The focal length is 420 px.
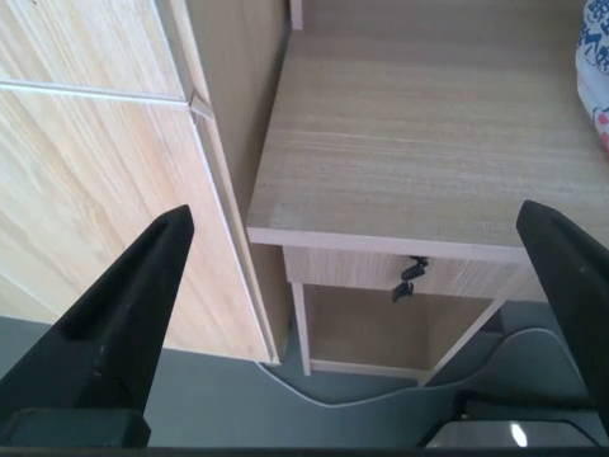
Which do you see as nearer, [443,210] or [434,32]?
[443,210]

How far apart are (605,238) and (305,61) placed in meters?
0.364

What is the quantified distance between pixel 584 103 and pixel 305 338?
1.700ft

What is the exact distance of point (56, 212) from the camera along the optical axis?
478 mm

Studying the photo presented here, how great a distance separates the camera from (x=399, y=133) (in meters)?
0.437

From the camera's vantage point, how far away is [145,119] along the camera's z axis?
33.4 centimetres

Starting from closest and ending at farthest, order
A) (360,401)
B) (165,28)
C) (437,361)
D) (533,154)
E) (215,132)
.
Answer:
(165,28), (215,132), (533,154), (437,361), (360,401)

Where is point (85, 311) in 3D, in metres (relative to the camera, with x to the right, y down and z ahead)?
(-0.046, 0.017, 0.087)

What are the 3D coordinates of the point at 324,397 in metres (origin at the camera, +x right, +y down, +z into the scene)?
(0.040, 0.376, 0.923)

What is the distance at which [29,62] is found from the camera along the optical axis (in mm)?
304

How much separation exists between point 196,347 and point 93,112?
2.072ft

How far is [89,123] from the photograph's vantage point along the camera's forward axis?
0.346m

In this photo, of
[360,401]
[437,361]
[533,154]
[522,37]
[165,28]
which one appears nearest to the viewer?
[165,28]

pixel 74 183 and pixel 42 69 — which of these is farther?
pixel 74 183

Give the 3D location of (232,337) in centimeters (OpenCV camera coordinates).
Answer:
(-13.5, 20.1, 77.2)

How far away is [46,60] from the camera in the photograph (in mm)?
300

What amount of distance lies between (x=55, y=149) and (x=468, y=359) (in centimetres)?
91.0

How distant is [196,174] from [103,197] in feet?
0.404

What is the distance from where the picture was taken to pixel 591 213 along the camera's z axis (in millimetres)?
378

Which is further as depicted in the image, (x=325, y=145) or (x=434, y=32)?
(x=434, y=32)

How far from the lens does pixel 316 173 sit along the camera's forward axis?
40.8 cm

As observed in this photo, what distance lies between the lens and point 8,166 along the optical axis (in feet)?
1.365

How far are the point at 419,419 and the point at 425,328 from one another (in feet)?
0.650
